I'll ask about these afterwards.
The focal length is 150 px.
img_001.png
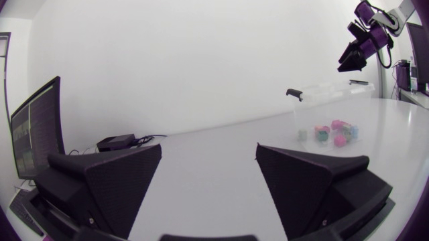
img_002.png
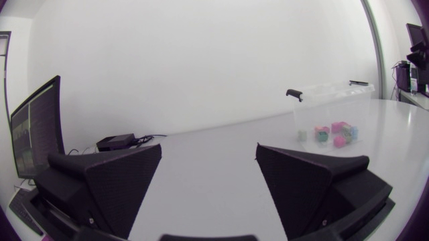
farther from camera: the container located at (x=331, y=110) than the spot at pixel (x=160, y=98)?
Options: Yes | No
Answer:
No
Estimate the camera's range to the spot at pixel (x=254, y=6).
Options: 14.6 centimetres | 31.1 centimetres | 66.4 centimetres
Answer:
66.4 centimetres
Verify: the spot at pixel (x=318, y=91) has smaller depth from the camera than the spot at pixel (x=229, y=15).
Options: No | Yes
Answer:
Yes
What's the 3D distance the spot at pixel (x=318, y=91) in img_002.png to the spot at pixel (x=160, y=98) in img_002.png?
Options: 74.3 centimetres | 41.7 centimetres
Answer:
74.3 centimetres
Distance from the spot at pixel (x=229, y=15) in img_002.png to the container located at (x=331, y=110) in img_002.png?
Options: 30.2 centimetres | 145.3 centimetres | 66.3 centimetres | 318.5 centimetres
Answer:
66.3 centimetres
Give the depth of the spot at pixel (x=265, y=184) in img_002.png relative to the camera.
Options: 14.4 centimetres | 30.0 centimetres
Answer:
30.0 centimetres
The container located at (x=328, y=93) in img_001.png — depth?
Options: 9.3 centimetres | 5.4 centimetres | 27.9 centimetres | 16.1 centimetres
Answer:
27.9 centimetres
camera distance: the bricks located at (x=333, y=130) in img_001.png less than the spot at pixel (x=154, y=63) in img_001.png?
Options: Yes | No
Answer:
Yes
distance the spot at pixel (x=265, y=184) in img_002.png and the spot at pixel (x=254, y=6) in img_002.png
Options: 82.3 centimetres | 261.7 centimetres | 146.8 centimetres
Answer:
82.3 centimetres
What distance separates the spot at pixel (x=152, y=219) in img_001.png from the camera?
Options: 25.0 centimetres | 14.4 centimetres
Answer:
25.0 centimetres
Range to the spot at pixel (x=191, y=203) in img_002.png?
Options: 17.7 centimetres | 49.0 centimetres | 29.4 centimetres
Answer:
29.4 centimetres
